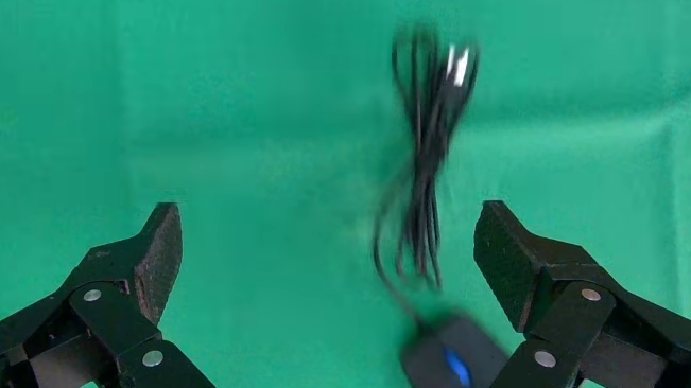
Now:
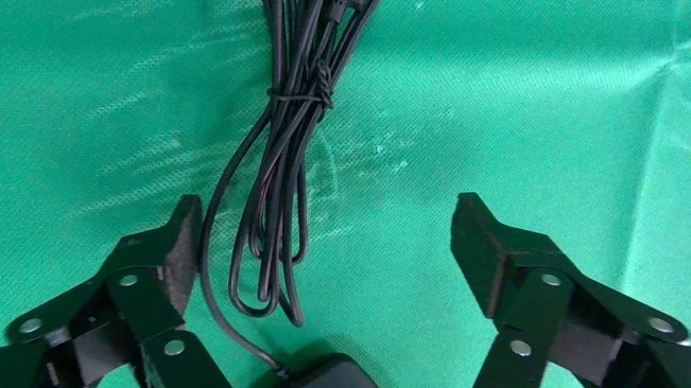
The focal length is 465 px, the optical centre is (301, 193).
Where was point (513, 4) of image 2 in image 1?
[544, 91]
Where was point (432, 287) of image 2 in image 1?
hidden
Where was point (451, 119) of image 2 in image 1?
[514, 164]
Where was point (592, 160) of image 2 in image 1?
[626, 188]
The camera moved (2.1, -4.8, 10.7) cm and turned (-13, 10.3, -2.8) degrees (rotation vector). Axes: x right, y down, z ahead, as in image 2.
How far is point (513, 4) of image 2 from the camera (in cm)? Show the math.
In image 1: (544, 91)
Lens distortion: small
Corrected for the turn = (544, 91) rotated by (13, -10.3, 2.8) degrees = (466, -4)
Parallax in x = 466 − 513 = -47 px
Pixels from centre = 466 − 301 = 165 px
Depth = (focal length × move right − pixels from centre × move ahead) ÷ parallax = (465 × 2.1 − 165 × 10.7) ÷ (-47) = (976.5 − 1765.5) ÷ (-47) = -789 ÷ (-47) = 16.8 cm
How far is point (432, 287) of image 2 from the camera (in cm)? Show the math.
In image 1: hidden, so can't triangulate
Estimated depth ≈ 19.8 cm
